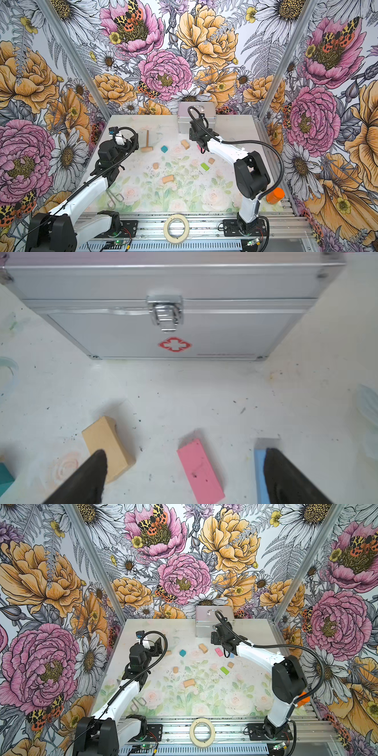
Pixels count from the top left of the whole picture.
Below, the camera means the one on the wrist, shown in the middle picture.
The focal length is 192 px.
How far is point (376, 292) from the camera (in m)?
0.310
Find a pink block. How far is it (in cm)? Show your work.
Location: (201, 475)
Endpoints: (187, 480), (213, 469)
Size in the image = √((213 - 187)² + (480 - 469)²) = 28 px
Actual size ≈ 2.9 cm
Distance from the camera = focal length · actual size / size in the image = 192 · 2.9 / 28 = 19.9 cm
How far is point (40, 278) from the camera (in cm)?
14.3
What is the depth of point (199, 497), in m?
0.201
